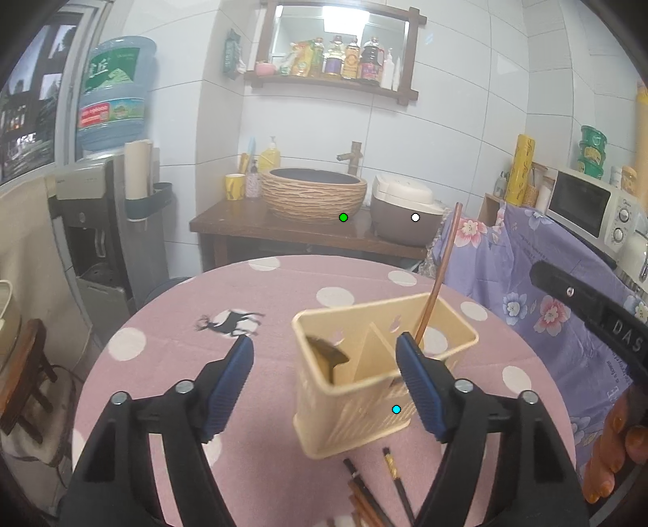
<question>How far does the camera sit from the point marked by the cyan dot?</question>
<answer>19.2cm.</answer>
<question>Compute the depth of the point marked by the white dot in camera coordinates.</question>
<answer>68.2cm.</answer>
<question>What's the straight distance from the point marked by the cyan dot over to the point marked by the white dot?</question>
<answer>60.0cm.</answer>
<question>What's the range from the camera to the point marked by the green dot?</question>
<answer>81.8cm.</answer>
